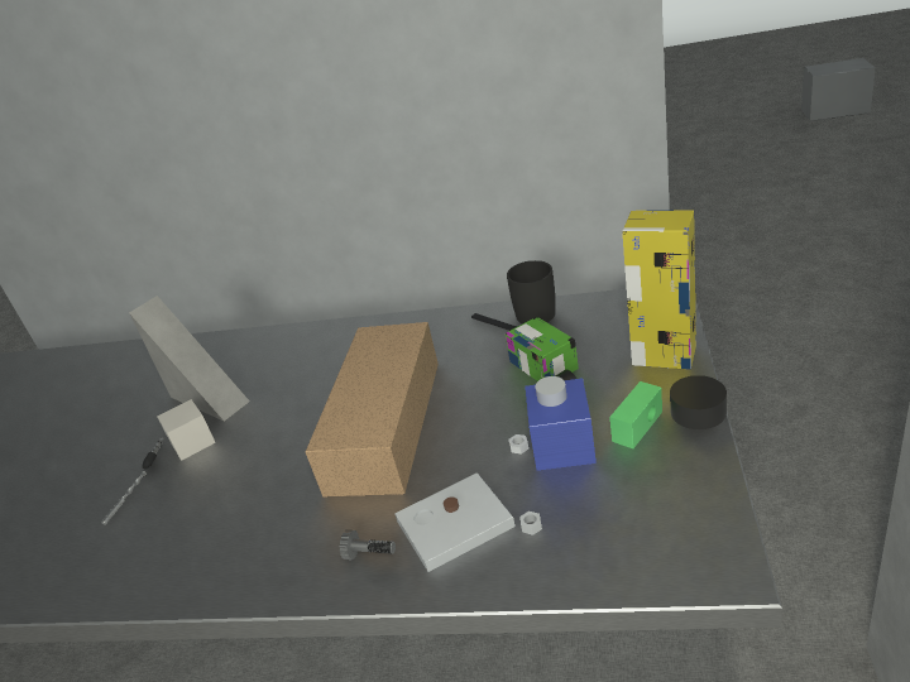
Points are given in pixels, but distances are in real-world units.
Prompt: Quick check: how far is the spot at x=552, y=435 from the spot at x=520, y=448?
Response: About 6.0 centimeters

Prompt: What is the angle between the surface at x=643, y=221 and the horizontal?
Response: About 0°

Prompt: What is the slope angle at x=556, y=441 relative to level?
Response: About 90°

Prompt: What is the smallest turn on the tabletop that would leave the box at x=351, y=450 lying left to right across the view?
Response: About 82°

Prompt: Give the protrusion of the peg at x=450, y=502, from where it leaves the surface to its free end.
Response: About 0.7 centimeters

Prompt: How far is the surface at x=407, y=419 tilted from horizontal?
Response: About 90°

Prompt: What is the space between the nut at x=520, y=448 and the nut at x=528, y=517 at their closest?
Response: About 9.3 centimeters

